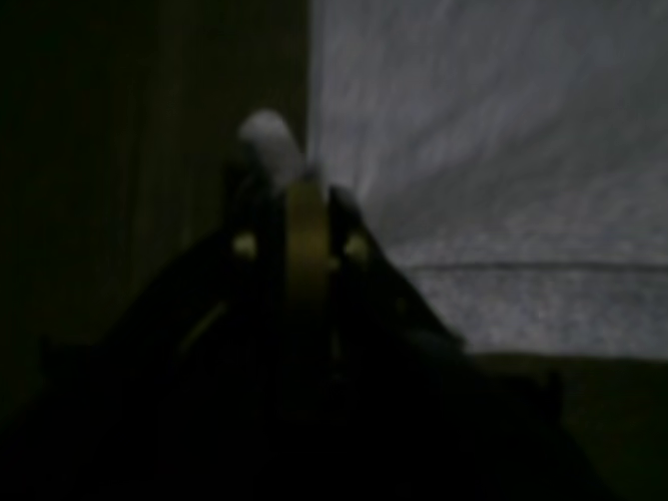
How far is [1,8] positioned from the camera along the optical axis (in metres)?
0.234

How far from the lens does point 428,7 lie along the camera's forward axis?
0.639 ft

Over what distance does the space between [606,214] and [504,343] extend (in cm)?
5.0

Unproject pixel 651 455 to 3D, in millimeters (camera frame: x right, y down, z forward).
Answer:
(91, 59, 161)

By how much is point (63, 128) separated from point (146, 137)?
39 mm

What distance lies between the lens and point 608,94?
0.179m

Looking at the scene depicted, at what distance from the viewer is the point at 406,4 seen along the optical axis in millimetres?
197

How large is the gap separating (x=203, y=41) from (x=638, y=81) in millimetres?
152

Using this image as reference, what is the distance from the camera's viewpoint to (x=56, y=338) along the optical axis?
0.204 m

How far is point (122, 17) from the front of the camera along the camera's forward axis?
220 mm

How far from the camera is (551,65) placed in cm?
18.4

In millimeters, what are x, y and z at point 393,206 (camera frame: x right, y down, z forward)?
(19, -15, 186)

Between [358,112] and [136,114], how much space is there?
8.9 centimetres

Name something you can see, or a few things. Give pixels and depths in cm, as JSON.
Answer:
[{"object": "t-shirt", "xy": [593, 127], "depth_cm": 17.8}]

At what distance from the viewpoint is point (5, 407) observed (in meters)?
0.204
